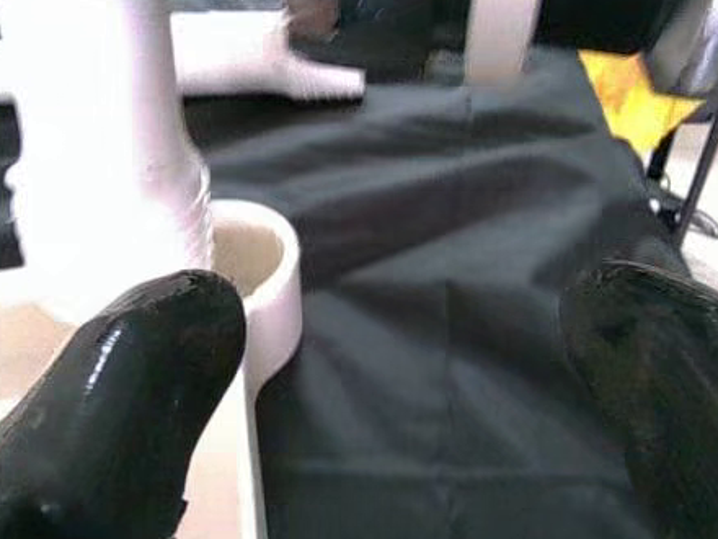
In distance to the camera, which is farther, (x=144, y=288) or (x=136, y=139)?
(x=136, y=139)

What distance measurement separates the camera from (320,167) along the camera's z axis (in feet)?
1.14

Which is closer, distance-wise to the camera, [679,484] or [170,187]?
[679,484]

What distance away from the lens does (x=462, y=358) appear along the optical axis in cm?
24.8

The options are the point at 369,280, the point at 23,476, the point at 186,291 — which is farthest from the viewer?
the point at 369,280

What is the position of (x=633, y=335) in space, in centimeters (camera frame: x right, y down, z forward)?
(3.3, 0.8, 8.0)

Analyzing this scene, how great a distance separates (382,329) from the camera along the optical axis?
26.3cm

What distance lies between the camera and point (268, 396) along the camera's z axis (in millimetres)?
241

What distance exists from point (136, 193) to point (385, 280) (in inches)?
4.95

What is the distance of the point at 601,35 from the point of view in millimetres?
101

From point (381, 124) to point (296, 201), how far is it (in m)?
0.08

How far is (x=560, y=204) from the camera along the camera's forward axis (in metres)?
0.32

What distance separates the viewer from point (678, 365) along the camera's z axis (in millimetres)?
71

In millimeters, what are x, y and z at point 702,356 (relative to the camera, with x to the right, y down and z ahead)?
(36, 9, 69)

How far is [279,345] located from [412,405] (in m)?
0.05

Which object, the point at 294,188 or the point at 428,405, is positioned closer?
the point at 428,405

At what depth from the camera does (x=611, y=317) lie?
8.6 cm

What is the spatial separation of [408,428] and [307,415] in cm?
3.6

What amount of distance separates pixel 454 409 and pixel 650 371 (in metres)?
0.16

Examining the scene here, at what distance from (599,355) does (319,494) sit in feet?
0.46

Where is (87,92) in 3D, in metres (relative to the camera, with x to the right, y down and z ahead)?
(-0.070, -0.045, 0.166)

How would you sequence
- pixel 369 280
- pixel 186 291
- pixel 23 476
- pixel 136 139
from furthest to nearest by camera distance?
1. pixel 369 280
2. pixel 136 139
3. pixel 186 291
4. pixel 23 476

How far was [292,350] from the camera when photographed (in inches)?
9.93
